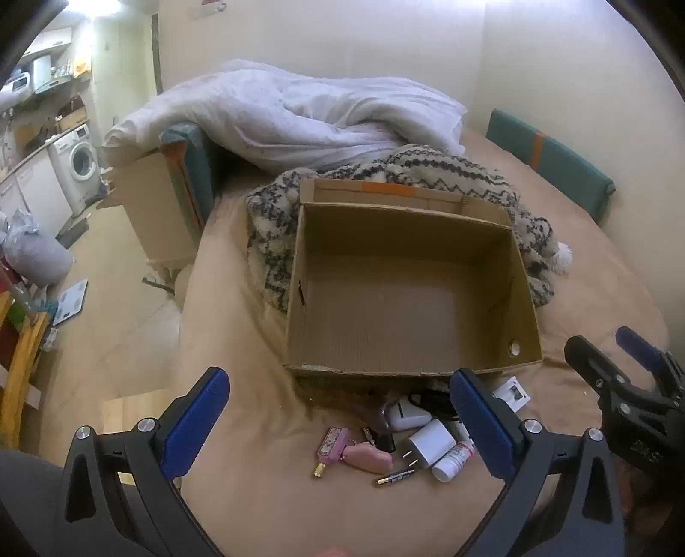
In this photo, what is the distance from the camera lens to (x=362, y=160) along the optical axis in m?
0.626

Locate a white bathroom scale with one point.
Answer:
[71,300]

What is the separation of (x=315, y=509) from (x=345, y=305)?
25.8 cm

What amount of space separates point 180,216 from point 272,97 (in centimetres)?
51.9

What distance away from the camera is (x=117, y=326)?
834 mm

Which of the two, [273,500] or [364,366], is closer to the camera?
[273,500]

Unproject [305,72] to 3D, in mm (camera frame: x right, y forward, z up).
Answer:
(-203, 1182, 1323)

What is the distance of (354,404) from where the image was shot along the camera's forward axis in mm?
284

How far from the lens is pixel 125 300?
3.026ft

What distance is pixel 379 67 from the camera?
1200mm

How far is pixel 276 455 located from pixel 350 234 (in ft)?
0.930

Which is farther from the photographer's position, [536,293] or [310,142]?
[310,142]

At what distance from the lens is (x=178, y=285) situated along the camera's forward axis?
33.83 inches

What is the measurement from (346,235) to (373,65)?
5.231ft

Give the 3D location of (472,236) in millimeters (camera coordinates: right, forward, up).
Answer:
(183, 326, 76)

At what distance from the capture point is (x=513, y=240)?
0.980 feet

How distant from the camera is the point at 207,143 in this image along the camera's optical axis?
18.55 inches

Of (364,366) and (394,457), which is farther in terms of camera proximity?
(364,366)

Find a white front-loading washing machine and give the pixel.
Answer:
(81,163)
